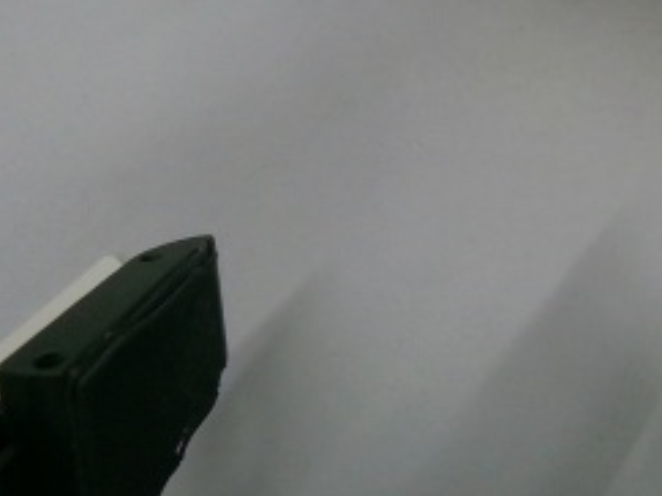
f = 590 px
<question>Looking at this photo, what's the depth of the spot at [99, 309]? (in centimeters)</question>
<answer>7.4 cm.</answer>
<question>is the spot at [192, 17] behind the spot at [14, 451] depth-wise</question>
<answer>Yes.</answer>
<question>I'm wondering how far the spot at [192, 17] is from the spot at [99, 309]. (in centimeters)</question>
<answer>11.1 cm.</answer>
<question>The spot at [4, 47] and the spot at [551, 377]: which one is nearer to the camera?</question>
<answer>The spot at [551, 377].</answer>
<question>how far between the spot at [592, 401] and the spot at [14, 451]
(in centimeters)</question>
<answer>9.0 cm.</answer>
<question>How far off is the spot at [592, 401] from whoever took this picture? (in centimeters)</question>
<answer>10.5 cm.</answer>
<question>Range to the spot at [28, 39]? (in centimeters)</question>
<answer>16.2 cm.</answer>
